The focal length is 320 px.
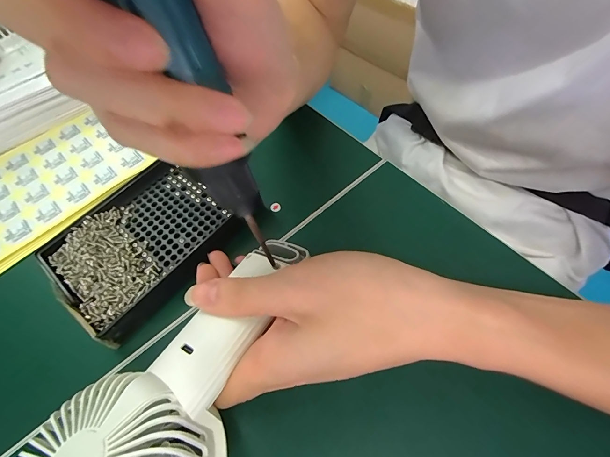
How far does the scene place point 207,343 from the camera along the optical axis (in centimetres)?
16.0

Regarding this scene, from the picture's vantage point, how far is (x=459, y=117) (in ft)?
0.97

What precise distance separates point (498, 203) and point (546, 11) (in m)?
0.17

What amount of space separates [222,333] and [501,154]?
28.3cm

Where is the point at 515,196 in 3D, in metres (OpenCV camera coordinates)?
(0.211, -0.032, 0.317)

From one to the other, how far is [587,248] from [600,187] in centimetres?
7.6

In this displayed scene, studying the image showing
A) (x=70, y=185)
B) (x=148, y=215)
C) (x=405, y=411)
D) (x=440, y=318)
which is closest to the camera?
(x=440, y=318)

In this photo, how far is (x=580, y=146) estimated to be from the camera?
0.771 feet

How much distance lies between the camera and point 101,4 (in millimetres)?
82

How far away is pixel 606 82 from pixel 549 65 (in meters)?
0.04

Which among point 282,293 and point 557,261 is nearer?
point 282,293

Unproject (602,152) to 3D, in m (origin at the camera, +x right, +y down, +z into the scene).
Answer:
(0.215, -0.055, 0.229)

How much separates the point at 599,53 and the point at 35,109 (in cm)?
44.3

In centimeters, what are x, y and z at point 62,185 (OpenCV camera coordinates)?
(-21.0, -3.7, 27.5)

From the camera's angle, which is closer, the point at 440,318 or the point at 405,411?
the point at 440,318

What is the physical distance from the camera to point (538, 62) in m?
0.23

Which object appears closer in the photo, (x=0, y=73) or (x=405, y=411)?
(x=405, y=411)

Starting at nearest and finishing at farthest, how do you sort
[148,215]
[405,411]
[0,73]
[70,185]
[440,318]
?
[440,318] → [405,411] → [148,215] → [70,185] → [0,73]

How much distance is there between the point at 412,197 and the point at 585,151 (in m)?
0.13

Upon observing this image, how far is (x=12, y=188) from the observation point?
27.8cm

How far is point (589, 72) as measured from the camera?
19.2cm

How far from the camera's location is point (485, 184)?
326mm

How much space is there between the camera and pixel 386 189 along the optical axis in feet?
0.85
